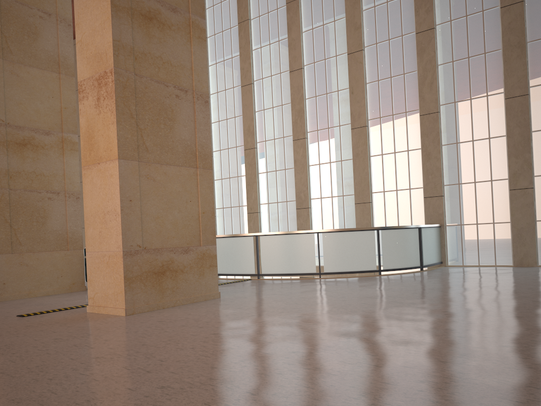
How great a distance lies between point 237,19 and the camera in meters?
27.1

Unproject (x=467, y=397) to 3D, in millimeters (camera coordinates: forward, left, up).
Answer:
(4375, -1870, -1849)

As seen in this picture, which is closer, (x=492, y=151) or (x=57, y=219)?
(x=57, y=219)

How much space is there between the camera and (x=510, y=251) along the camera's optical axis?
1820 cm

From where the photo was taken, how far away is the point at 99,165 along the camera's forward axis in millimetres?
11100

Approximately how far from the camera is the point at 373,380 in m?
5.04

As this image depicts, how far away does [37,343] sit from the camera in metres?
7.84

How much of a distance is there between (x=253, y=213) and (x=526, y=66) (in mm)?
14266

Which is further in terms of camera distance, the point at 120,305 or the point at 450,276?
the point at 450,276

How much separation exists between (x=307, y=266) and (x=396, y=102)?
8.98m

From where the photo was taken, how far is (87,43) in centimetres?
1147

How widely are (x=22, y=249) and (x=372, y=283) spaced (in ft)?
37.0

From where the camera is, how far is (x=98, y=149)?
11121 mm

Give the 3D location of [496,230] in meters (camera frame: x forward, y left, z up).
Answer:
(18.53, -8.88, -1.09)

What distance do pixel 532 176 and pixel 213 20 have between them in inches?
760

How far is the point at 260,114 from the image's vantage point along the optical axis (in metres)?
25.9

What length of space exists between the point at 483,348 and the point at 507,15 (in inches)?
650

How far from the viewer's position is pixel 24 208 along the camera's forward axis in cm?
1544

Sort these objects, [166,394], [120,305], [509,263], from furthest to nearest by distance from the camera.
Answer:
[509,263] > [120,305] > [166,394]

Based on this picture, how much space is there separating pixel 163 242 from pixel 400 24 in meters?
15.5

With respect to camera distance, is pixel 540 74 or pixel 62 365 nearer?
pixel 62 365

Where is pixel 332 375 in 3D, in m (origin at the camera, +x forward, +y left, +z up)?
(5.28, -0.71, -1.97)

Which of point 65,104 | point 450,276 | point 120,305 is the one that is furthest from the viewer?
point 65,104
